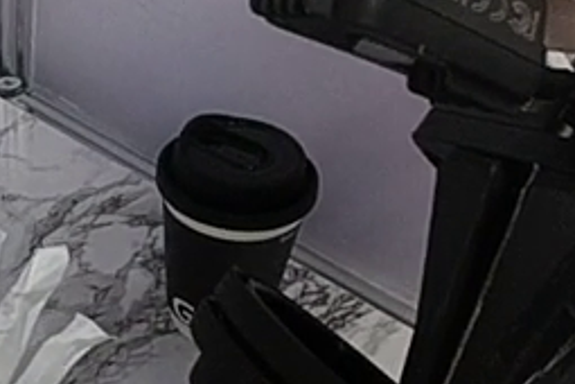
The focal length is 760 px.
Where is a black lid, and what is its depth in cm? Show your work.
Pixel: (231, 172)
Opposite edges: (158, 172), (316, 172)
Apparent size = 316 - 158 = 158 px
Real size ≈ 8.7 cm
Distance = focal length * real size / apparent size = 760 * 8.7 / 158 = 41.8 cm
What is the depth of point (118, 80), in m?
0.646
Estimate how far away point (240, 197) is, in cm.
38.9
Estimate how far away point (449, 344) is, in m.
0.177
